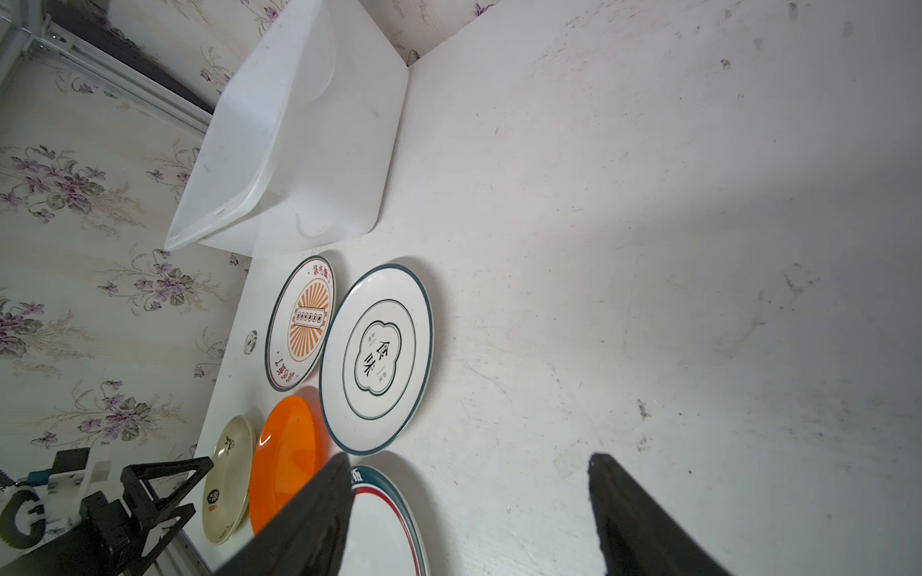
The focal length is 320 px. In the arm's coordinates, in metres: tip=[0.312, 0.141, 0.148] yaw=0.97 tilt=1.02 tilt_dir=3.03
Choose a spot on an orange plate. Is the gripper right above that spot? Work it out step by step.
Orange plate: at (289, 449)
Where the gripper would land: (603, 446)
Offset right in the picture ≈ -0.381 m
Offset up in the picture ≈ -0.012 m
Picture right, in the arm's axes = (cos(yaw), sin(yaw)) = (cos(0.97), sin(0.97)) = (0.565, 0.825)
Picture up, in the arm's axes = (-sin(yaw), cos(yaw)) = (-0.825, 0.565)
Move = offset right * picture right + offset up * picture up = -0.381 * (0.565, 0.825) + (-0.012) * (-0.825, 0.565) = (-0.205, -0.321) m
Target = tip + move = (0.312, 0.141) + (-0.205, -0.321) = (0.107, -0.180) m
Distance to move = sqrt((-0.205)^2 + (-0.321)^2) = 0.381 m
Lined up (within 0.02 m)? 0.381 >= 0.02, so no
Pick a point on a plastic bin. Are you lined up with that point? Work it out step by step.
Plastic bin: at (289, 173)
Where the gripper would land: (603, 446)
Offset right in the picture ≈ -0.228 m
Offset up in the picture ≈ 0.229 m
Picture right, in the arm's axes = (cos(yaw), sin(yaw)) = (cos(0.97), sin(0.97)) = (0.565, 0.825)
Picture up, in the arm's axes = (-sin(yaw), cos(yaw)) = (-0.825, 0.565)
Move = offset right * picture right + offset up * picture up = -0.228 * (0.565, 0.825) + 0.229 * (-0.825, 0.565) = (-0.318, -0.059) m
Target = tip + move = (0.312, 0.141) + (-0.318, -0.059) = (-0.006, 0.082) m
Distance to move = sqrt((-0.318)^2 + (-0.059)^2) = 0.323 m
Lined up (within 0.02 m)? 0.323 >= 0.02, so no
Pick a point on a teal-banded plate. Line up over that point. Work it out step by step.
Teal-banded plate: at (385, 550)
Where the gripper would land: (603, 446)
Offset right in the picture ≈ -0.194 m
Offset up in the picture ≈ -0.082 m
Picture right, in the arm's axes = (cos(yaw), sin(yaw)) = (cos(0.97), sin(0.97)) = (0.565, 0.825)
Picture up, in the arm's axes = (-sin(yaw), cos(yaw)) = (-0.825, 0.565)
Move = offset right * picture right + offset up * picture up = -0.194 * (0.565, 0.825) + (-0.082) * (-0.825, 0.565) = (-0.042, -0.206) m
Target = tip + move = (0.312, 0.141) + (-0.042, -0.206) = (0.270, -0.065) m
Distance to move = sqrt((-0.042)^2 + (-0.206)^2) = 0.210 m
Lined up already (within 0.02 m)? 0.210 >= 0.02, so no
